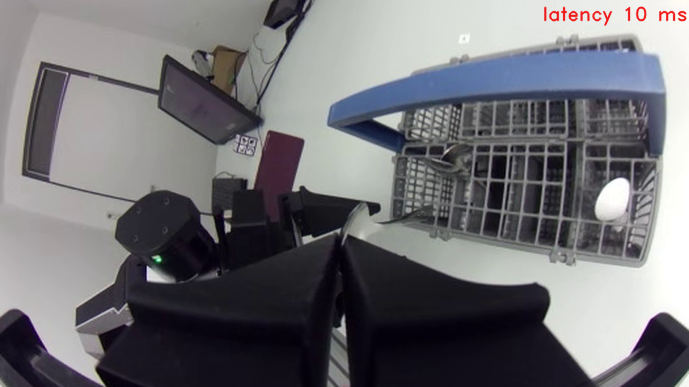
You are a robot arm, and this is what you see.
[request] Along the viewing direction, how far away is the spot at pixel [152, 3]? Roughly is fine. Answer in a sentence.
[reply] The distance from the camera to the spot at pixel [152, 3] is 117cm.
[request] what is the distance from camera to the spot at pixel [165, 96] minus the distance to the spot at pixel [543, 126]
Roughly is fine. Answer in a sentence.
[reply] The front-to-back separation from the spot at pixel [543, 126] back to the spot at pixel [165, 96] is 84cm.
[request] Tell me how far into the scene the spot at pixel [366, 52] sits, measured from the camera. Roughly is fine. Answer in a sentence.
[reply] The range from the camera to the spot at pixel [366, 52] is 53cm.
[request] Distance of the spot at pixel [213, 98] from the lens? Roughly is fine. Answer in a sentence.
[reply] From the look of it, the spot at pixel [213, 98] is 83cm from the camera.
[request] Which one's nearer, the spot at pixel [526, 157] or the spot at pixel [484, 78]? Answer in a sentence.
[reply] When the spot at pixel [526, 157] and the spot at pixel [484, 78] are compared by distance to the camera, the closer is the spot at pixel [484, 78].
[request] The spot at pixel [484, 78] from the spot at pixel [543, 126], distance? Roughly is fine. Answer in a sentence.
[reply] The spot at pixel [484, 78] and the spot at pixel [543, 126] are 10cm apart.
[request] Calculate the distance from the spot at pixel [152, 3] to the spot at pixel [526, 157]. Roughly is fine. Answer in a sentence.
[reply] The spot at pixel [152, 3] and the spot at pixel [526, 157] are 189cm apart.
